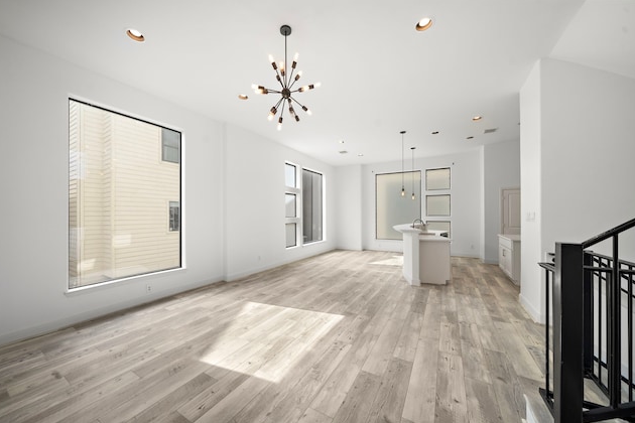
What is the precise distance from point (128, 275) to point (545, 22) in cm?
590

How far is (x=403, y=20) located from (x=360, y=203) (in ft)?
23.8

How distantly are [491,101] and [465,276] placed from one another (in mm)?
3480

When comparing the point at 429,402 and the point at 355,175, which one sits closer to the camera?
the point at 429,402

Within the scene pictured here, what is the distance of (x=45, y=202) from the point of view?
2.95 meters

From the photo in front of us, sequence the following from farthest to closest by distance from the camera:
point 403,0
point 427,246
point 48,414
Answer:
point 427,246
point 403,0
point 48,414

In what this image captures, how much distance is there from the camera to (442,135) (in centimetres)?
611

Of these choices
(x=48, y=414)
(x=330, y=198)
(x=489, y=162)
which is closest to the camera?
(x=48, y=414)

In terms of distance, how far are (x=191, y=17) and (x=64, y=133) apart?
2.20 metres

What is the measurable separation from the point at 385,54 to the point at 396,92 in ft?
3.36

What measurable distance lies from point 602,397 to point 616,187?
7.22 feet

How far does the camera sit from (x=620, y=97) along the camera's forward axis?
9.31ft

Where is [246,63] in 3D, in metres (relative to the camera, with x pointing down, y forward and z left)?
(-1.81, 3.16, 0.88)

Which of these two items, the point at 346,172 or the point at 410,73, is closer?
the point at 410,73

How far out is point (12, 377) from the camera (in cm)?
214

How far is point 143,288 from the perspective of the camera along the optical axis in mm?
3877

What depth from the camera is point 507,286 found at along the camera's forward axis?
4.75 m

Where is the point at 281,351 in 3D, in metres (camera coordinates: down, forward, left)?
(1.39, 2.53, 0.35)

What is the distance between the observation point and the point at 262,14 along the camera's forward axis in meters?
2.39

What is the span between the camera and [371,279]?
5336 millimetres

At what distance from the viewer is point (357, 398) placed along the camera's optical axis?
6.18 ft

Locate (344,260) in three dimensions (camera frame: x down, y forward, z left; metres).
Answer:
(1.44, 7.57, -0.78)

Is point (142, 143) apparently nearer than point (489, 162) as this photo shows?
Yes
